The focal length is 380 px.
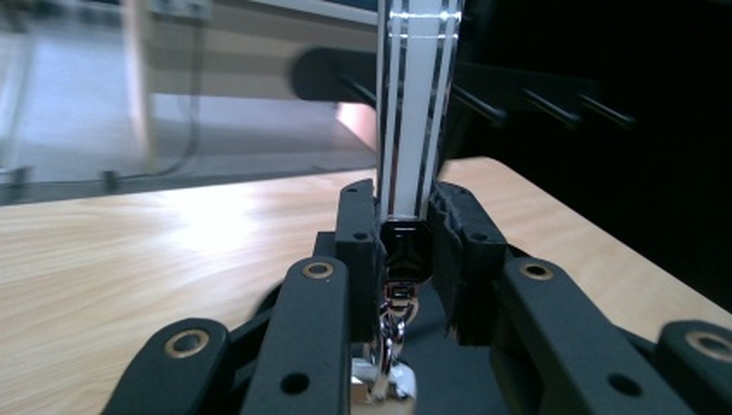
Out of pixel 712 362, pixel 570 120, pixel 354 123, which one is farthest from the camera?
pixel 354 123

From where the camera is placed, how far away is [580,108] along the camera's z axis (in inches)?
10.63

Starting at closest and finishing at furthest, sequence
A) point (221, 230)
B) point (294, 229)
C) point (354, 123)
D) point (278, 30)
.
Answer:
point (221, 230)
point (294, 229)
point (278, 30)
point (354, 123)

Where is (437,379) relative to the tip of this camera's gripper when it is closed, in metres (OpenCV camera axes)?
(0.041, 0.113, 0.149)

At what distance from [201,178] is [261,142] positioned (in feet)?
1.49

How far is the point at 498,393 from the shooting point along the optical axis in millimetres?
265

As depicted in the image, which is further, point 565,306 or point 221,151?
point 221,151

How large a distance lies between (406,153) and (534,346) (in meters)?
0.05

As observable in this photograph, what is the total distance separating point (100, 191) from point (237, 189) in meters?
1.32

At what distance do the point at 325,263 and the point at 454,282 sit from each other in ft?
0.10

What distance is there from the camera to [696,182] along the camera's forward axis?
2.885 ft

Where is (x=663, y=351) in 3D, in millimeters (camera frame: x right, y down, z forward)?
(46, 22, 58)

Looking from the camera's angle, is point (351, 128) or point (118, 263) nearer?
point (118, 263)

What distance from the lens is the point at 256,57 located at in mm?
1382

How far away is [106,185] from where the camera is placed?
56.16 inches

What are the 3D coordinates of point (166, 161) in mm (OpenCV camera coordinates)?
(-863, -199, 1612)

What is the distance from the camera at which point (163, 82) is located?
1.31 metres

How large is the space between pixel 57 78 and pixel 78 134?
2.146 feet

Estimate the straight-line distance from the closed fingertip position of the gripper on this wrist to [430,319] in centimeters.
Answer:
21.7

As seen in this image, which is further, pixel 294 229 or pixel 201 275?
pixel 294 229

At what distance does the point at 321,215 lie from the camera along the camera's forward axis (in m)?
0.39

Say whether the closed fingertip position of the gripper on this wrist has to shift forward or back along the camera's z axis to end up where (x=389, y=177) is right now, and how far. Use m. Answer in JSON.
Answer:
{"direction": "back", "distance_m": 0.020}

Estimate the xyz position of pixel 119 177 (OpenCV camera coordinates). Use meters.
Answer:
(-0.982, -0.122, 1.485)

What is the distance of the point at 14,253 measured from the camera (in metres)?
0.26

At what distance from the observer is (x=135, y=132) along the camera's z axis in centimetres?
177.0

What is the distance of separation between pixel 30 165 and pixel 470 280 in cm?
185.3

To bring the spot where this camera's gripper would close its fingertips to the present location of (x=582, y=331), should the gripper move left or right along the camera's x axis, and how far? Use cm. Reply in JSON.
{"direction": "right", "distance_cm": 2.4}
